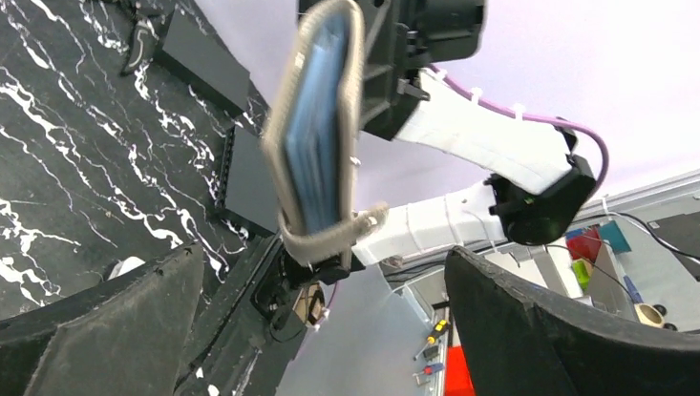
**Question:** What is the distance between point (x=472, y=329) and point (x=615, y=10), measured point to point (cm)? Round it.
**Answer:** ~68 cm

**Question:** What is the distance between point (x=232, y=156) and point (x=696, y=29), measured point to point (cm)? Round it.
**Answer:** ~69 cm

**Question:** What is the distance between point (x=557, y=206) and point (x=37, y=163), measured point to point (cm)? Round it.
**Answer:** ~54 cm

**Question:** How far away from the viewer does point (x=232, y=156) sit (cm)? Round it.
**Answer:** ~62 cm

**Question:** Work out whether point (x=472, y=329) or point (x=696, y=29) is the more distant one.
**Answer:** Point (x=696, y=29)

